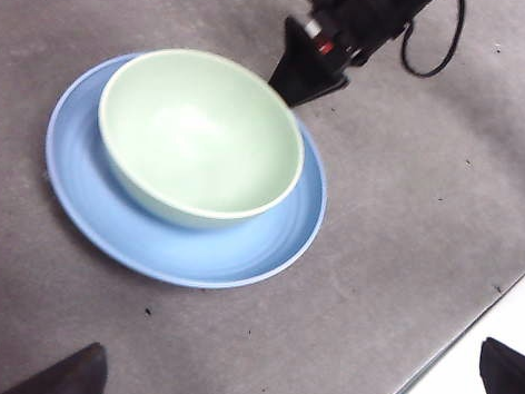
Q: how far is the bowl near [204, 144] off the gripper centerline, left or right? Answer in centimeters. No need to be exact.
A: Left by 8 cm
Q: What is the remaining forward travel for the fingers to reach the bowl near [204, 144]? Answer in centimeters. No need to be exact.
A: 32 cm
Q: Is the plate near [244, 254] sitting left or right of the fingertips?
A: Left
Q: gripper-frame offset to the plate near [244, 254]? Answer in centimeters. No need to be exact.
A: Left by 4 cm, down by 8 cm and forward by 26 cm
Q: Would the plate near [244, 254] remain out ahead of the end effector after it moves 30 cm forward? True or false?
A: False
